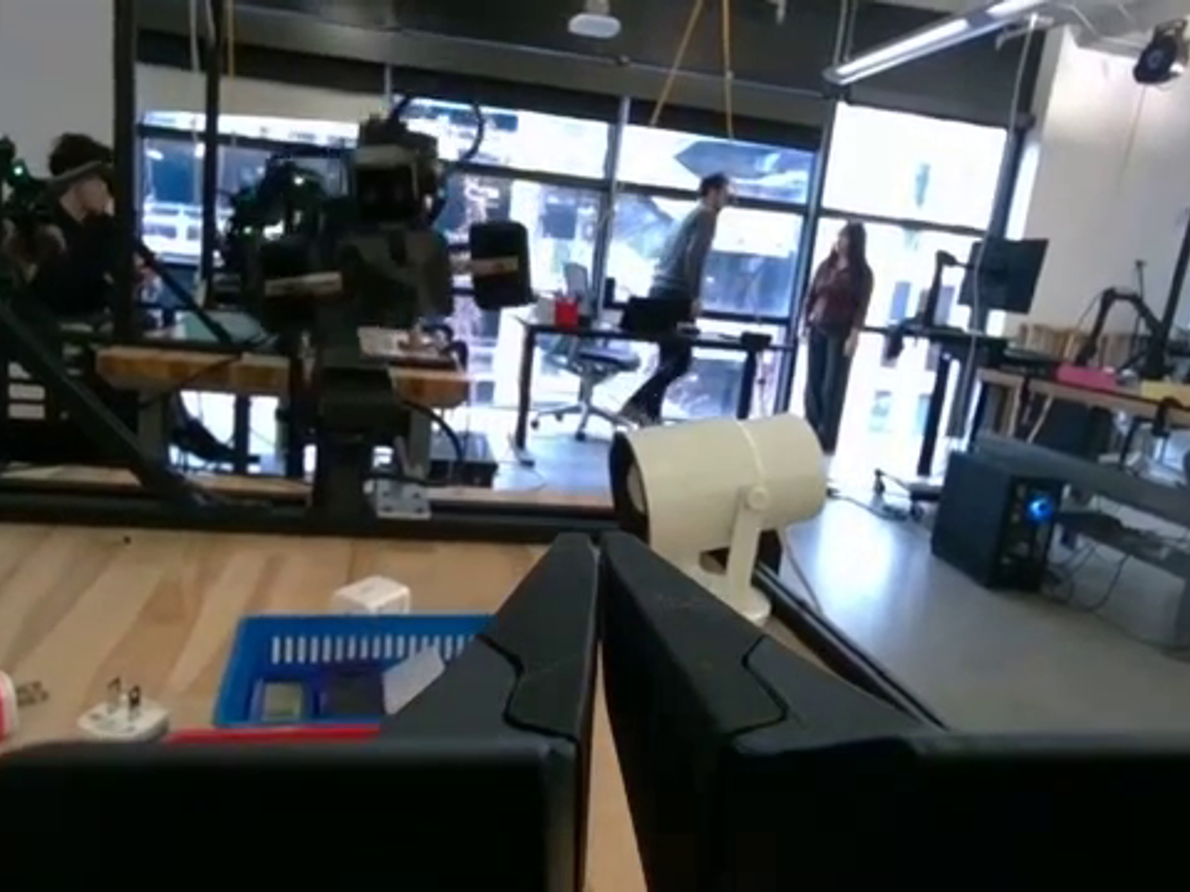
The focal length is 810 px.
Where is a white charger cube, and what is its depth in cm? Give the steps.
Position in the image: (375, 595)
Opposite edges: (333, 594), (407, 594)
Apparent size = 407 - 333 = 74 px
True size ≈ 5.2 cm
Depth = focal length * true size / apparent size = 810 * 5.2 / 74 = 56.9 cm
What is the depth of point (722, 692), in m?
0.07
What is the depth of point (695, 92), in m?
4.25
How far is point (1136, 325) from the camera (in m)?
3.33
